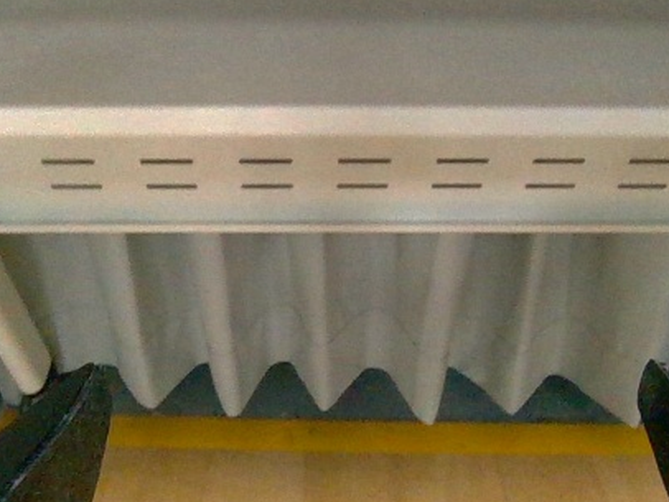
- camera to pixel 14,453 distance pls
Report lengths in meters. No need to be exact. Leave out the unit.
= 0.08
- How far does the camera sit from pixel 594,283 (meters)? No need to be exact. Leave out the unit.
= 0.73
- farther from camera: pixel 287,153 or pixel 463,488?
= pixel 463,488
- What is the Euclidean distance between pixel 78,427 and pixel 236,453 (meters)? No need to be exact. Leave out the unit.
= 0.71
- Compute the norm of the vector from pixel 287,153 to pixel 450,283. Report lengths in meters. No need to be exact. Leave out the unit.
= 0.22
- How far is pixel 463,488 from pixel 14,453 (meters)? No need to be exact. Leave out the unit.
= 0.73
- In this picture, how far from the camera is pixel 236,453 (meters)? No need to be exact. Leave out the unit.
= 0.76
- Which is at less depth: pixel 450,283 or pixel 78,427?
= pixel 78,427
